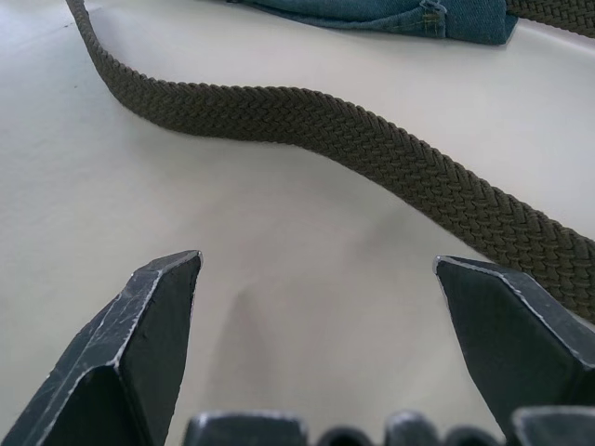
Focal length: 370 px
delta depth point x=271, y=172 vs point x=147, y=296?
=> roughly 0.088 meters
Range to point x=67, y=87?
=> roughly 0.194 meters
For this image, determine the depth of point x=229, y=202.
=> roughly 0.146 meters
